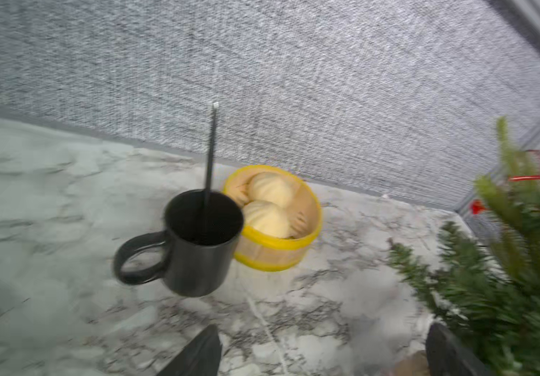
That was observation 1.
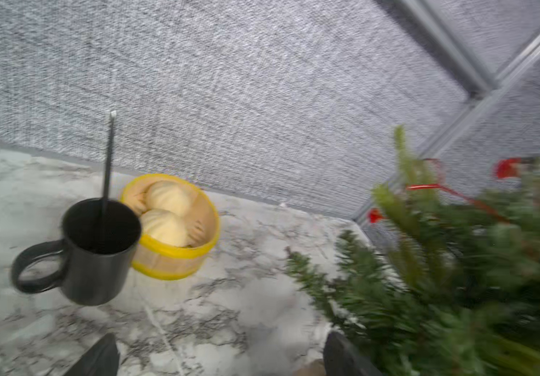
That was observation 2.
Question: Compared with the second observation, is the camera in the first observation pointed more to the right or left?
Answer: left

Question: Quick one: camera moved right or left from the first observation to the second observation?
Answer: right

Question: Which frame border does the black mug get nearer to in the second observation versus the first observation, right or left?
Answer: left

